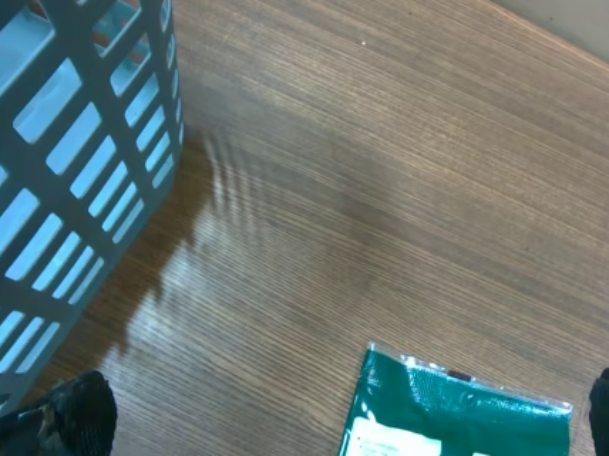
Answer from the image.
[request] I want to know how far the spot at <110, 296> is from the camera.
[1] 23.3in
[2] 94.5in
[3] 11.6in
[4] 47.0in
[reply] 3
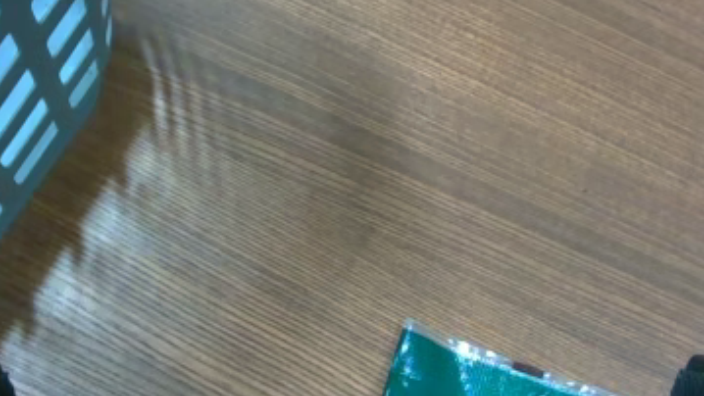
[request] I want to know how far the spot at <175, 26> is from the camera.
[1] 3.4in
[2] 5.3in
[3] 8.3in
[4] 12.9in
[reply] 4
